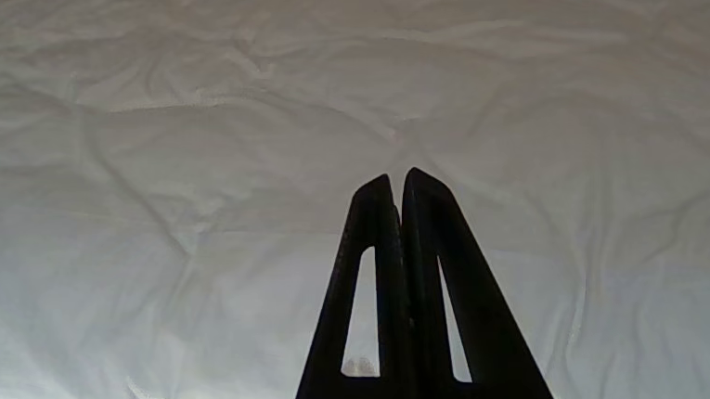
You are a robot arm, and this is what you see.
The surface at column 391, row 72 or the surface at column 109, row 229: which one is nearer the camera? the surface at column 109, row 229
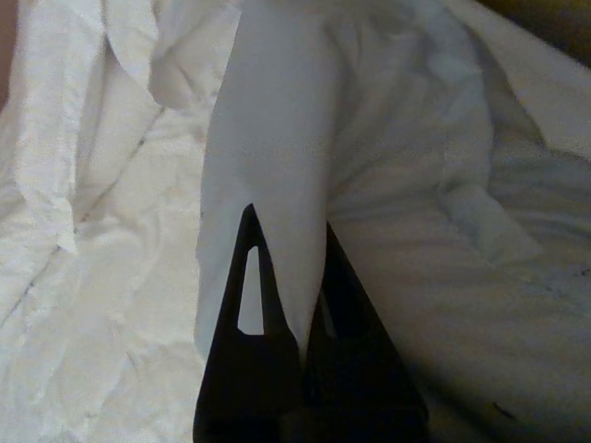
The surface at column 174, row 11 or the surface at column 21, row 263: which one is nearer the camera? the surface at column 174, row 11
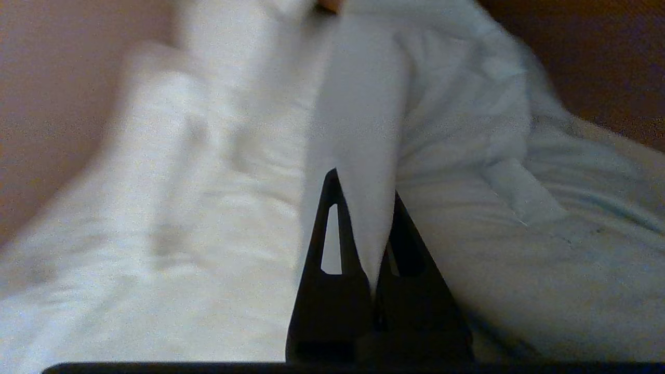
The surface at column 161, row 189 or the surface at column 32, row 359: which one is nearer the camera? the surface at column 161, row 189
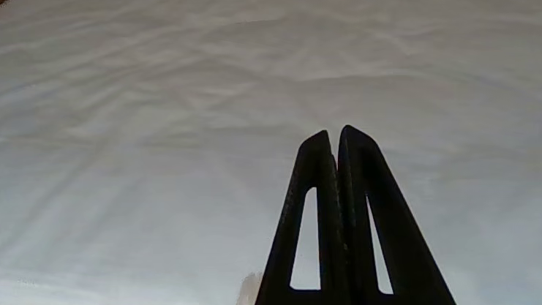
The surface at column 437, row 0 or the surface at column 535, row 238: which one is nearer the camera? the surface at column 535, row 238
